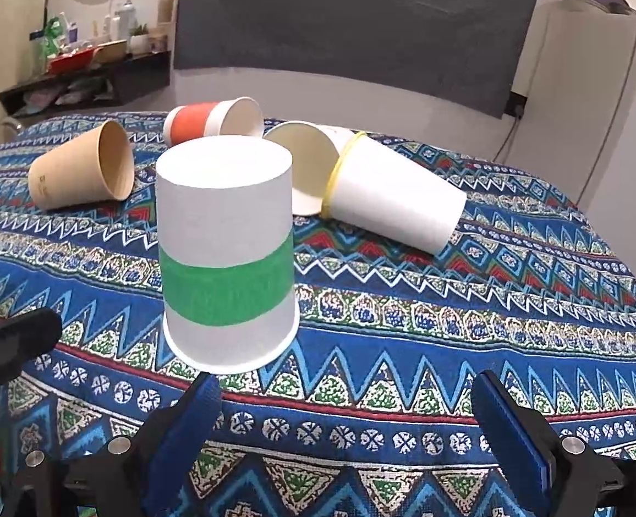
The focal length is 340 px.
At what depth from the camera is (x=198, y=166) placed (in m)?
0.112

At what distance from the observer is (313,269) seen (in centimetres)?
21.4

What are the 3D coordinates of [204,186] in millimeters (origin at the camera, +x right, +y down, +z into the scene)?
(-36, -23, 102)

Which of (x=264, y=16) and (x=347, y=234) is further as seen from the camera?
(x=264, y=16)

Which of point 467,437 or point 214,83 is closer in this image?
point 467,437

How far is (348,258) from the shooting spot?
0.232 meters

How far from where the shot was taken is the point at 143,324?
163mm

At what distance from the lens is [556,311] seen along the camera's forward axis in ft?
0.705

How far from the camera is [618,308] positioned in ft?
0.763

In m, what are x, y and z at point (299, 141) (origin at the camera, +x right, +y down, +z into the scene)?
(-0.015, -0.088, 0.244)

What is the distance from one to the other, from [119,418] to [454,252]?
0.253 meters

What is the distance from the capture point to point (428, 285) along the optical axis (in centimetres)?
21.8

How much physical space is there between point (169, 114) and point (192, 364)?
0.281 metres

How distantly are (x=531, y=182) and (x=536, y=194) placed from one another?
0.086 ft

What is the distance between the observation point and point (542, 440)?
6.2 cm

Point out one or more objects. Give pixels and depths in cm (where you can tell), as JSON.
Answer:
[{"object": "patterned tablecloth", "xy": [453, 358], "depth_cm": 17.2}, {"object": "yellow-rimmed white cup", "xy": [393, 198], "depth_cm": 22.1}, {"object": "green band", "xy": [229, 294]}, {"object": "tan cup", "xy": [82, 171], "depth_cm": 20.6}, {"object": "orange-banded cup", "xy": [211, 119], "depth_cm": 28.5}, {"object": "plain white cup", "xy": [307, 165], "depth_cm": 25.8}]

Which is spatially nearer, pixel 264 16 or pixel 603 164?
pixel 603 164
